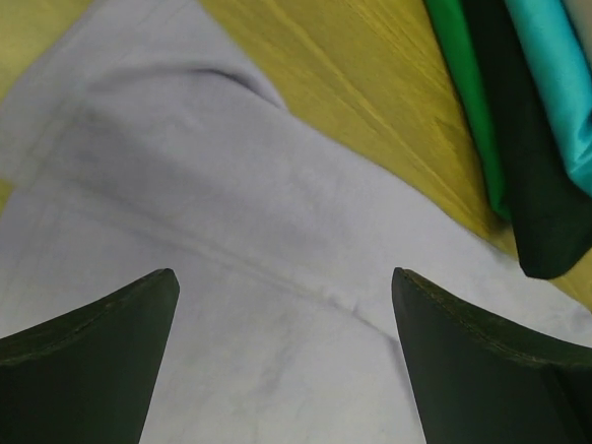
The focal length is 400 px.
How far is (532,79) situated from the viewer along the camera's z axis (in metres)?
0.228

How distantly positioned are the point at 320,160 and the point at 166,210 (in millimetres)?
91

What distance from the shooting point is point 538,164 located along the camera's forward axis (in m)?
0.250

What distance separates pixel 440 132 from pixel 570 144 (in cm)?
7.6

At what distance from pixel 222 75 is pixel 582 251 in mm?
278

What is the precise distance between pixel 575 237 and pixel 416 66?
0.166 m

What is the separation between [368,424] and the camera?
0.986 ft

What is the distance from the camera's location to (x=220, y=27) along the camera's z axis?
194 mm

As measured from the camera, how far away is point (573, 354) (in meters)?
0.069

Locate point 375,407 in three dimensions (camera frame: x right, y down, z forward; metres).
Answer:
(0.061, 0.143, 0.300)

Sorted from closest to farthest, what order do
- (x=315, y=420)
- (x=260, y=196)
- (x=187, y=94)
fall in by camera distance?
(x=187, y=94)
(x=260, y=196)
(x=315, y=420)

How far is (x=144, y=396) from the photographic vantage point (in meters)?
0.120

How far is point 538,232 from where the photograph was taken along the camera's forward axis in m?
0.270

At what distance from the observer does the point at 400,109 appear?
0.826 ft

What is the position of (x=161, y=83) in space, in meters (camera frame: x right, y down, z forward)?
(-0.063, -0.065, 0.187)

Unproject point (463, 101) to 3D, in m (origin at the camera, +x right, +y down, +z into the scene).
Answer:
(0.113, -0.082, 0.268)

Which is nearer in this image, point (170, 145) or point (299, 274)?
point (170, 145)

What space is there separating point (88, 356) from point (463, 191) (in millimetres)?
272

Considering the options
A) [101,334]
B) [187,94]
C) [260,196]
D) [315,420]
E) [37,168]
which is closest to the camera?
[101,334]

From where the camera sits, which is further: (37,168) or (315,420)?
(315,420)

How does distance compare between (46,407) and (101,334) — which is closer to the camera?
(46,407)

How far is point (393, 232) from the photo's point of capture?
0.270 metres

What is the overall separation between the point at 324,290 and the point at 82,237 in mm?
141
